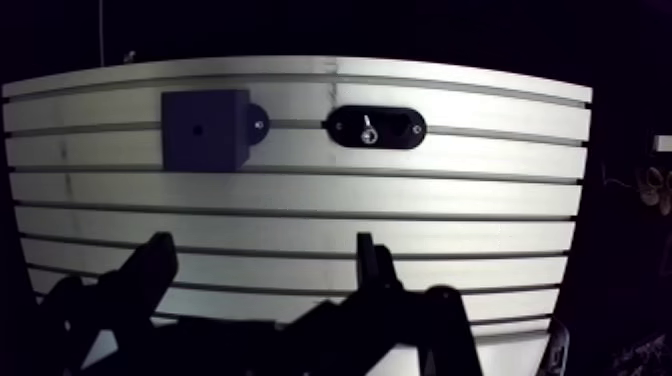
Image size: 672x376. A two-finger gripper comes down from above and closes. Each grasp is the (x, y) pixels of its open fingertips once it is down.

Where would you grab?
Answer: [[237, 82], [241, 172]]

